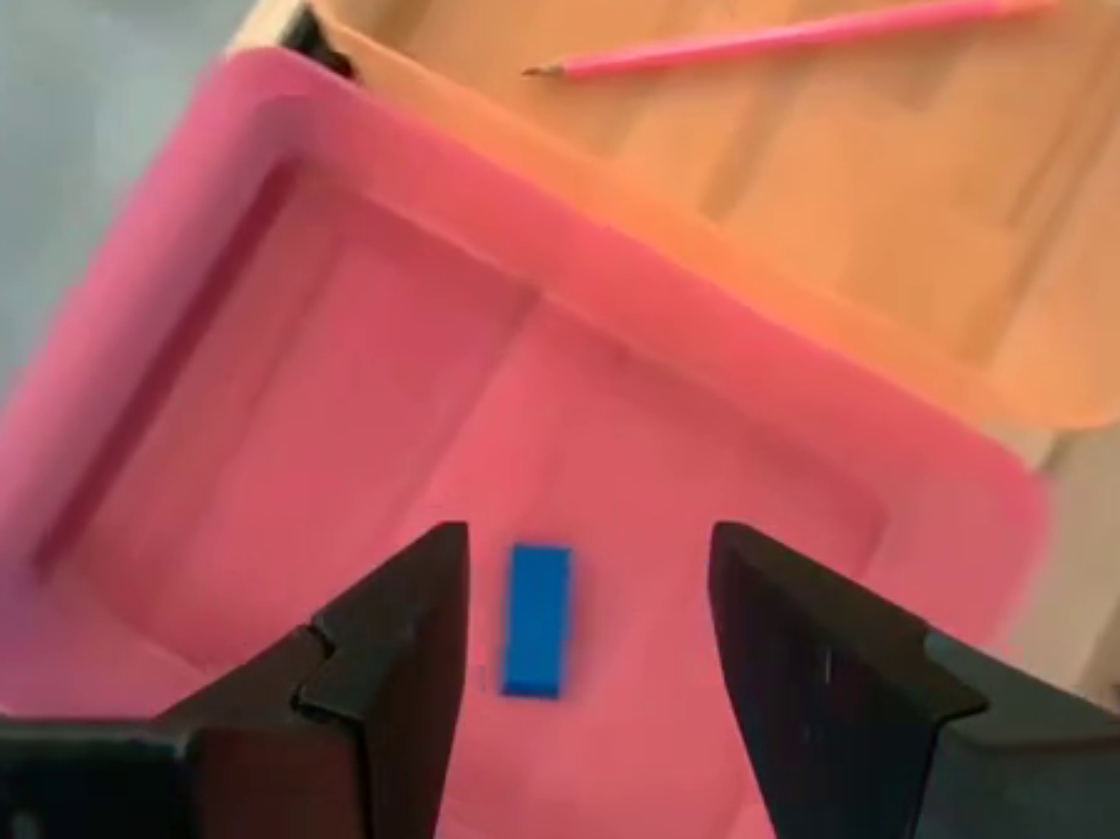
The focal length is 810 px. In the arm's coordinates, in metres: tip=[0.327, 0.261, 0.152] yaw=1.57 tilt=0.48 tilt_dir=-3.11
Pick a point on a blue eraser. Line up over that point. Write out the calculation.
Blue eraser: at (536, 621)
Where the gripper would land: (570, 541)
Offset right in the image: about -0.011 m
Offset up in the image: about -0.025 m
Image right, in the arm's axes = (cos(yaw), sin(yaw)) = (cos(1.57), sin(1.57)) = (0.001, 1.000)
Image up, in the arm's axes = (-sin(yaw), cos(yaw)) = (-1.000, 0.001)
Move = offset right * image right + offset up * image up = -0.011 * (0.001, 1.000) + (-0.025) * (-1.000, 0.001) = (0.025, -0.011) m
Goal = tip + move = (0.327, 0.261) + (0.025, -0.011) = (0.352, 0.250) m
Length of the move = sqrt(0.025^2 + (-0.011)^2) = 0.027 m
Lined up before moving (within 0.02 m)? 0.027 >= 0.02, so no
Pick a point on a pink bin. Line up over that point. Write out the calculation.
Pink bin: at (352, 389)
Where the gripper would land: (570, 541)
Offset right in the image: about -0.074 m
Offset up in the image: about 0.051 m
Image right, in the arm's axes = (cos(yaw), sin(yaw)) = (cos(1.57), sin(1.57)) = (0.001, 1.000)
Image up, in the arm's axes = (-sin(yaw), cos(yaw)) = (-1.000, 0.001)
Move = offset right * image right + offset up * image up = -0.074 * (0.001, 1.000) + 0.051 * (-1.000, 0.001) = (-0.051, -0.074) m
Goal = tip + move = (0.327, 0.261) + (-0.051, -0.074) = (0.276, 0.187) m
Length of the move = sqrt((-0.051)^2 + (-0.074)^2) = 0.090 m
Lined up before moving (within 0.02 m)? 0.090 >= 0.02, so no
